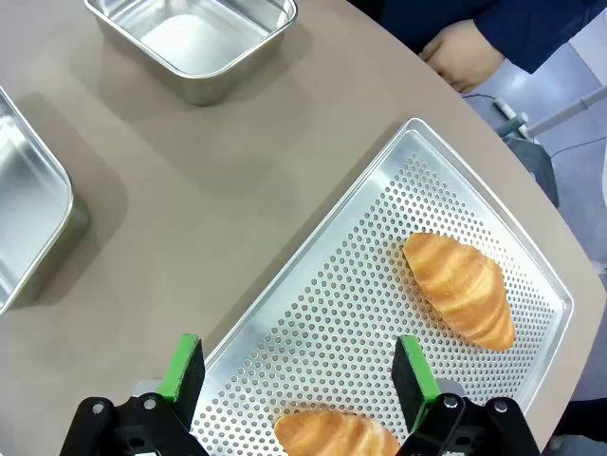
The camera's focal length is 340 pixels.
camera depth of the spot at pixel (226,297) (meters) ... 0.26
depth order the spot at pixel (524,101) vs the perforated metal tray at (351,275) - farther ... spot at pixel (524,101)
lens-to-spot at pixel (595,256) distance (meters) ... 1.50
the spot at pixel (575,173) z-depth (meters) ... 1.54
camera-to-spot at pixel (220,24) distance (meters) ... 0.29
